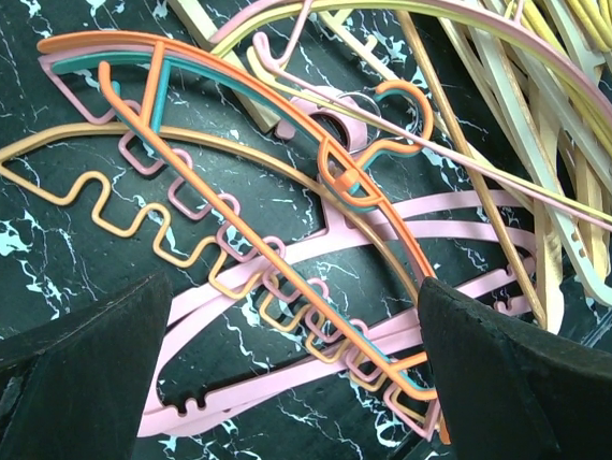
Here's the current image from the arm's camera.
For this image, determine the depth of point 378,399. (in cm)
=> Around 37.7 centimetres
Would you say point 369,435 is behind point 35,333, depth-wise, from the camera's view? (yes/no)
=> Yes
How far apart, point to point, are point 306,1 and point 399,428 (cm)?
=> Around 36.4 centimetres
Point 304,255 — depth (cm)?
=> Around 34.2 centimetres
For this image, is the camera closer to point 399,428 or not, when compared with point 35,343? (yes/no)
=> No
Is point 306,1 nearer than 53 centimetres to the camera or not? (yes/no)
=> Yes
